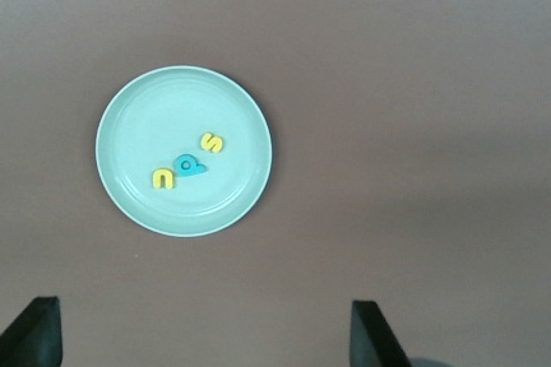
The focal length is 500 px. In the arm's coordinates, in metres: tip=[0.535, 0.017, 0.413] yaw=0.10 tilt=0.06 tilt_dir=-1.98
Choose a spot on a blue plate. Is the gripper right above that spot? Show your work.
Blue plate: at (156, 120)
Where the gripper would land: (240, 124)
Error right in the image ≈ -0.097 m
Error up in the image ≈ 0.006 m
Image right, in the arm's axes = (cos(yaw), sin(yaw)) = (cos(0.10), sin(0.10)) = (0.995, 0.100)
Image up, in the arm's axes = (-sin(yaw), cos(yaw)) = (-0.100, 0.995)
Move = error right × image right + error up × image up = -0.097 × (0.995, 0.100) + 0.006 × (-0.100, 0.995) = (-0.097, -0.004) m
Goal = tip + move = (0.535, 0.017) + (-0.097, -0.004) = (0.438, 0.013) m
Distance to move = √((-0.097)² + (-0.004)²) = 0.097 m
Lined up (within 0.02 m)? 0.097 ≥ 0.02, so no
